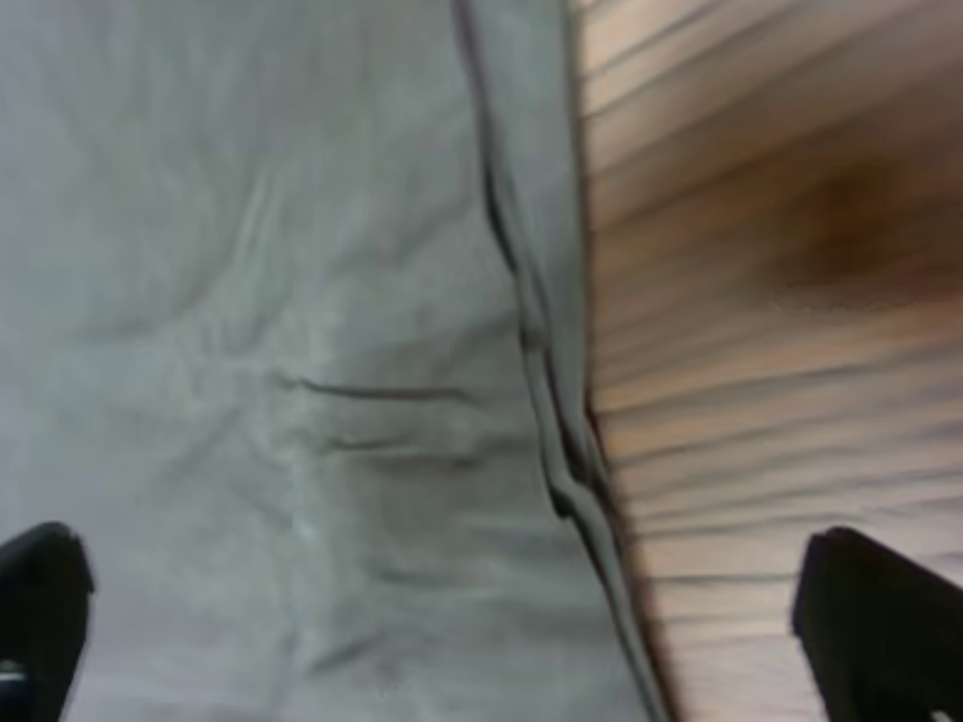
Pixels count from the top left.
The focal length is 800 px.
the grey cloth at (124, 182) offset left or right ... 7.1 centimeters left
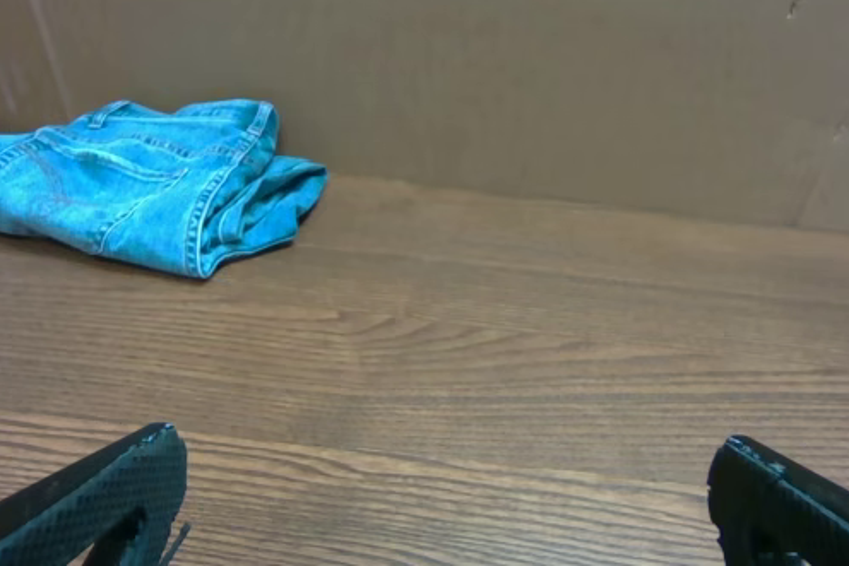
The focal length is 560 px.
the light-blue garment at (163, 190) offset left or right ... 23.1 centimeters left
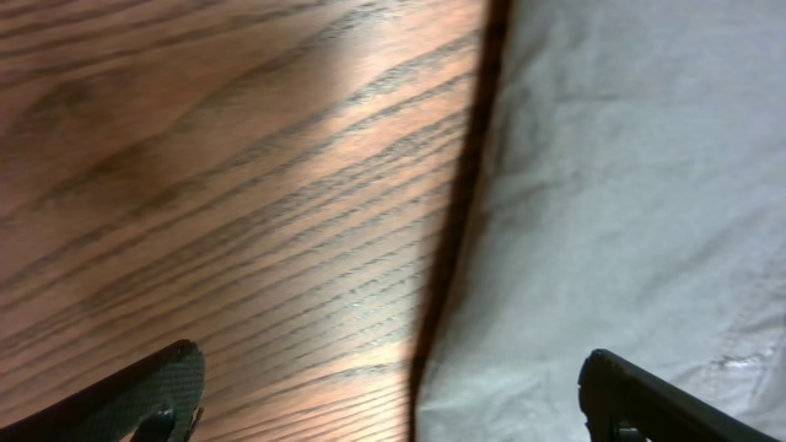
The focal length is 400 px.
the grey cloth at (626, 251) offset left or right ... 10.1 centimeters right
